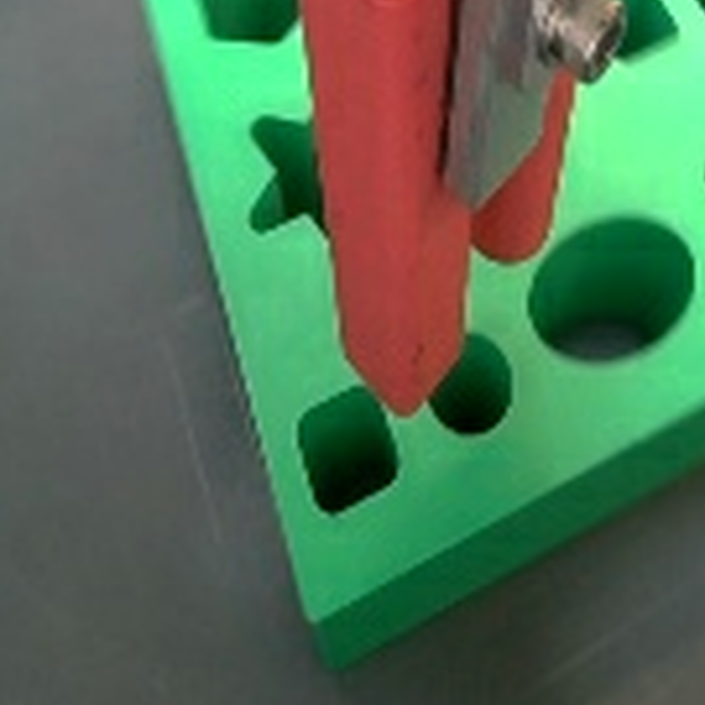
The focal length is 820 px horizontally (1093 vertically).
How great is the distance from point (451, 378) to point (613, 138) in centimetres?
8.5

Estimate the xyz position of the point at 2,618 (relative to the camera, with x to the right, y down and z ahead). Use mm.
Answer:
(-121, 69, 292)

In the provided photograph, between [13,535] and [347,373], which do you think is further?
[13,535]

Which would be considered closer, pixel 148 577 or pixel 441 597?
pixel 441 597

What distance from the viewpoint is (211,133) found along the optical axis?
297mm

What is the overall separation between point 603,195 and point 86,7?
265mm

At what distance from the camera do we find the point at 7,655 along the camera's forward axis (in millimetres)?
287

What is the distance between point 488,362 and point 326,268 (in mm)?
58

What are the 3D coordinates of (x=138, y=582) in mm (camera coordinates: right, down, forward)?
(-74, 60, 293)

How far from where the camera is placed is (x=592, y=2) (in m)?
0.108

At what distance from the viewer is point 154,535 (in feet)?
0.977

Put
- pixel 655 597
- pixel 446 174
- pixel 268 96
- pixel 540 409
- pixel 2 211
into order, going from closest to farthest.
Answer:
pixel 446 174 → pixel 540 409 → pixel 655 597 → pixel 268 96 → pixel 2 211

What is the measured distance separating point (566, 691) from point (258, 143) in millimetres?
178

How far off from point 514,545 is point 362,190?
0.144m

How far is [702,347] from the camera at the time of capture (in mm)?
250

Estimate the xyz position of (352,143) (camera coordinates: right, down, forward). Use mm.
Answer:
(0, -27, 139)

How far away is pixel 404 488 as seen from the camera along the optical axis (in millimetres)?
243

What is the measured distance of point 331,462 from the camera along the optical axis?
278 millimetres

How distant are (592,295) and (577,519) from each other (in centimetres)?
6.4

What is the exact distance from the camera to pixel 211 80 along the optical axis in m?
0.306

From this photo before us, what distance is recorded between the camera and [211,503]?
300 mm

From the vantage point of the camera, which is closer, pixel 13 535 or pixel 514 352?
pixel 514 352

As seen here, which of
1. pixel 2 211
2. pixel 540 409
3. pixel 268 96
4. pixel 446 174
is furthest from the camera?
pixel 2 211
